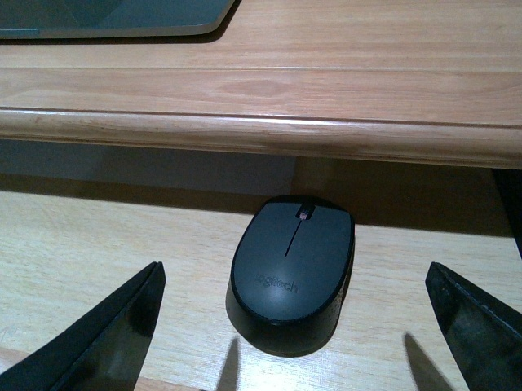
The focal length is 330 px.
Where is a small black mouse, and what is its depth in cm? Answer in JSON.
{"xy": [294, 274], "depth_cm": 15.8}
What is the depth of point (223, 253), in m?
0.20
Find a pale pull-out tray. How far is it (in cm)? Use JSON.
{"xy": [98, 261], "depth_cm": 21.0}
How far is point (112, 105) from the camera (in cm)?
17.6
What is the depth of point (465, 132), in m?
0.14
